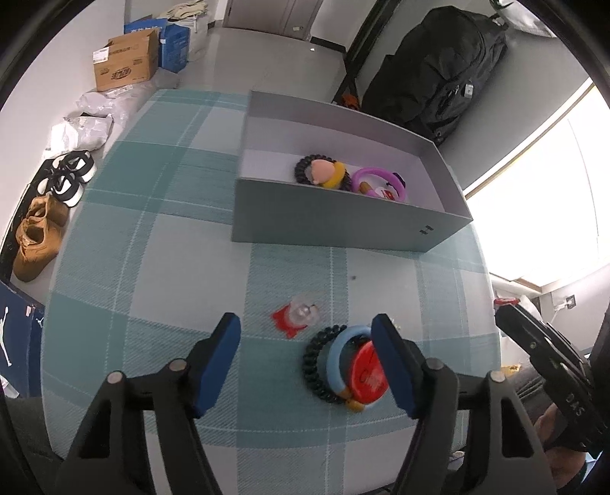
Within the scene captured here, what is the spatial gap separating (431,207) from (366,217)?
0.10 m

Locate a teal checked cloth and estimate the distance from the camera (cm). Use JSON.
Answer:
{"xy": [153, 247], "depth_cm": 13.3}

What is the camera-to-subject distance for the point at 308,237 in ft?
0.52

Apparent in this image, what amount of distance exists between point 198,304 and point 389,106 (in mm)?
521

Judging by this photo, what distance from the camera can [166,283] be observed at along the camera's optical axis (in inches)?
5.04

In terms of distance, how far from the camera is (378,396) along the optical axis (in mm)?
125

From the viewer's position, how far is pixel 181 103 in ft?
0.62

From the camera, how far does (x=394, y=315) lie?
0.17 m

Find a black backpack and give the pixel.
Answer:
[439, 68]

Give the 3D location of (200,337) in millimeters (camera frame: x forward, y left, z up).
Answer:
(123, 61, -46)

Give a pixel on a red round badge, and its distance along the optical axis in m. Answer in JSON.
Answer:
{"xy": [367, 374], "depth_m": 0.125}

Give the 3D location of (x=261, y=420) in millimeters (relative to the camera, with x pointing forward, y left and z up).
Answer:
(114, 25, -95)

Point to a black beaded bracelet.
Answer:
(313, 368)

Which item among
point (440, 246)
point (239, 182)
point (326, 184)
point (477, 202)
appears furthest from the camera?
point (477, 202)

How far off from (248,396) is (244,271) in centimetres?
7.9

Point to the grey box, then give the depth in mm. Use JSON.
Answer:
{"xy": [342, 219], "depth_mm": 140}

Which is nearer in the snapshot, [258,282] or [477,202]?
[258,282]

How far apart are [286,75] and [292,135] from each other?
4.287 feet

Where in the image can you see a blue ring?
(336, 361)

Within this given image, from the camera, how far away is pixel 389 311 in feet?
0.56

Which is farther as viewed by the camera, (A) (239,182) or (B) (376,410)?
(B) (376,410)

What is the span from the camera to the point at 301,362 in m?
0.14

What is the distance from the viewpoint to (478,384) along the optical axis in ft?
0.20
